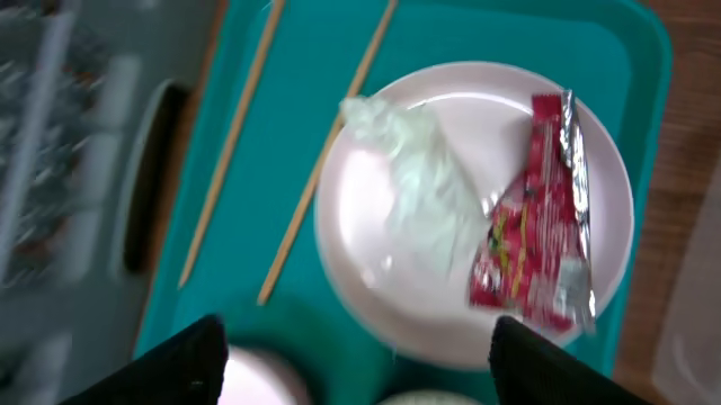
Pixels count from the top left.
Once the photo is flipped top to bottom, which side of the frame holds the teal plastic tray located at (592, 43), left or right?
Answer: right
In a left-right flipped copy of this image, is the gripper to the left or right of the red printed snack wrapper located at (532, 270)?
Answer: right
If someone blew on the teal plastic tray located at (592, 43) from the side facing away from the middle of the photo, which way would it drift in the image, right or left?
Answer: left
